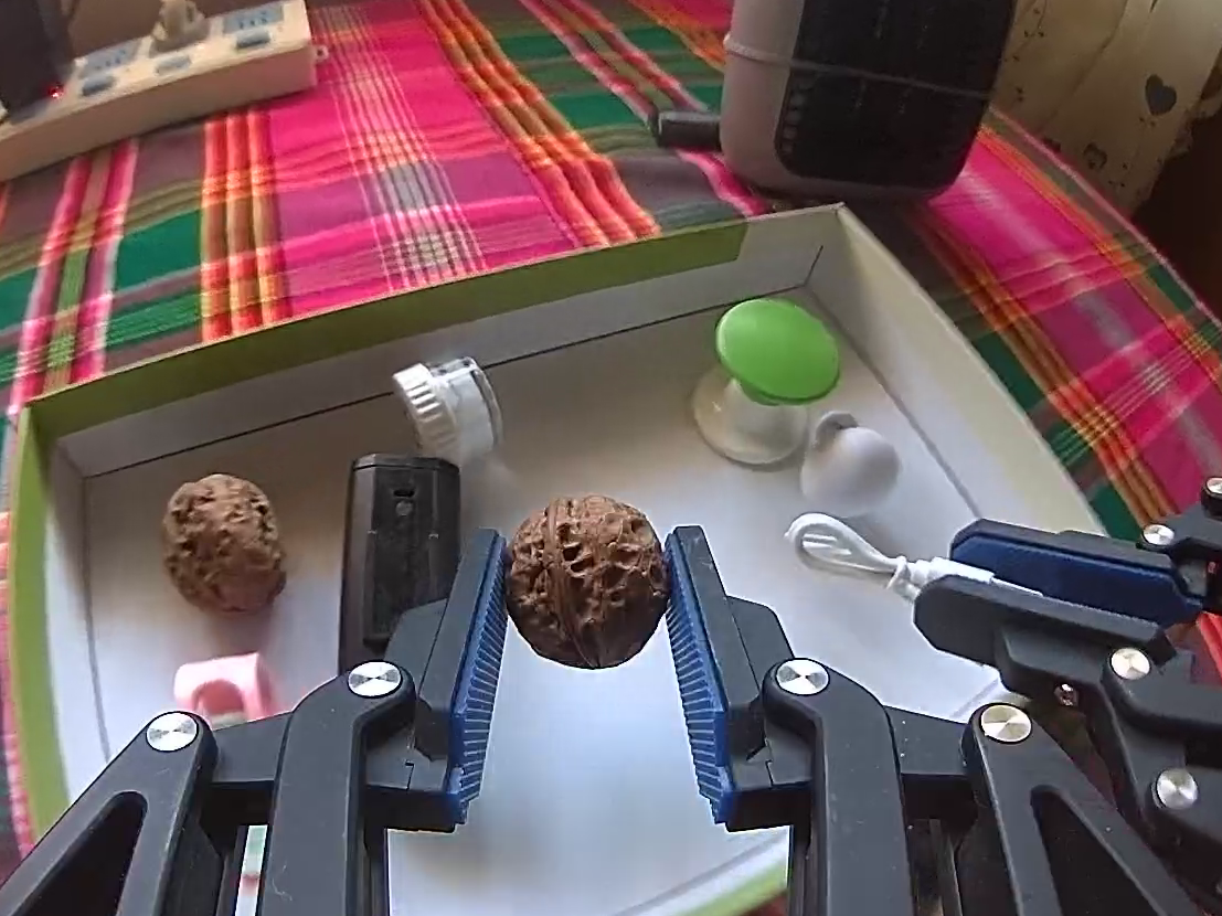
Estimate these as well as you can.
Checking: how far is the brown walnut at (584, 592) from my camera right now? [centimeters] 10.5 cm
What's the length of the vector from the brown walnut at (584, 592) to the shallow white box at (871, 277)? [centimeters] 14.1 cm
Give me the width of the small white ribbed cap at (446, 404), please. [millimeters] 20 mm
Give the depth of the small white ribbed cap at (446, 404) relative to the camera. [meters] 0.147 m
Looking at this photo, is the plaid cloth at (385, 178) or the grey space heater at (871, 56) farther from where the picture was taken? The plaid cloth
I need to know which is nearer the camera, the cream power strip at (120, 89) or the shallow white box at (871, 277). The shallow white box
